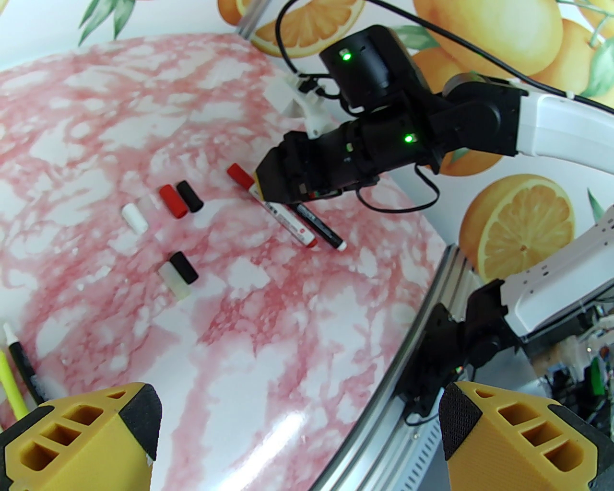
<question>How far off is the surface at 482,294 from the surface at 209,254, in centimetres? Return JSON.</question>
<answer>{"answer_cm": 33.0}</answer>
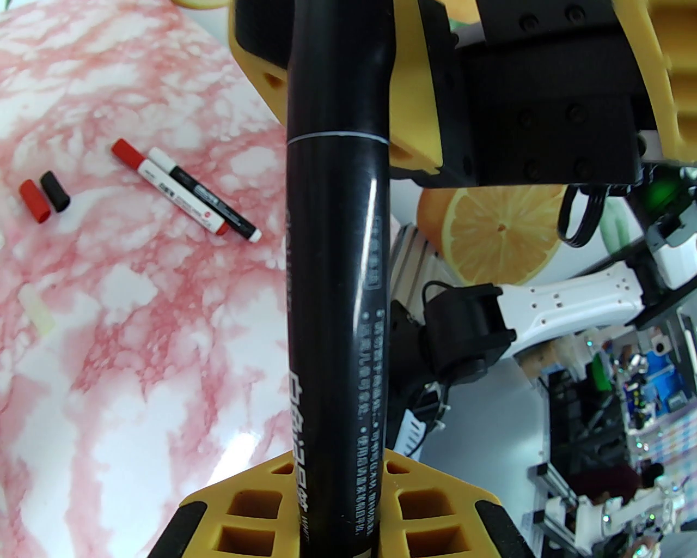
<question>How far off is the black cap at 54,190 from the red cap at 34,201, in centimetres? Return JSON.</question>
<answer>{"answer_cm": 2.2}</answer>
